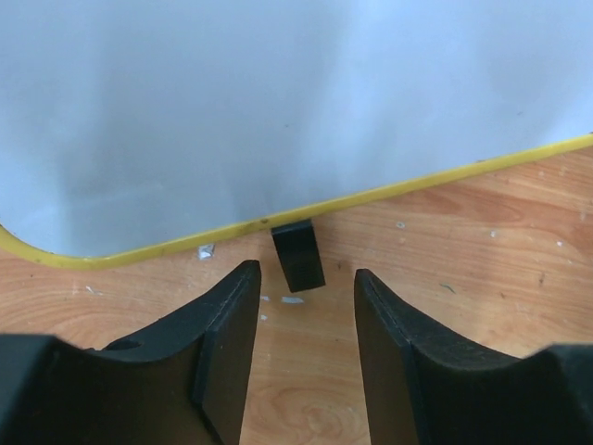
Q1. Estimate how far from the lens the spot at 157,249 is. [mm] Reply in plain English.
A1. Seen from the camera, the spot at 157,249 lies at a depth of 133 millimeters.

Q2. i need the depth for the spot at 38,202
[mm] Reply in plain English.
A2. From where the picture was taken, the spot at 38,202 is about 110 millimeters away.

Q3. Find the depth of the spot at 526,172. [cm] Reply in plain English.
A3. The camera sees the spot at 526,172 at a depth of 16.6 centimeters.

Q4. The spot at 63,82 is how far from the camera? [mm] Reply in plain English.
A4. The distance between the lens and the spot at 63,82 is 86 millimeters.

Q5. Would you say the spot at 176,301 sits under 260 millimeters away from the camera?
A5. yes

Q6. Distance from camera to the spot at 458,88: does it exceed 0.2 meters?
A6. no

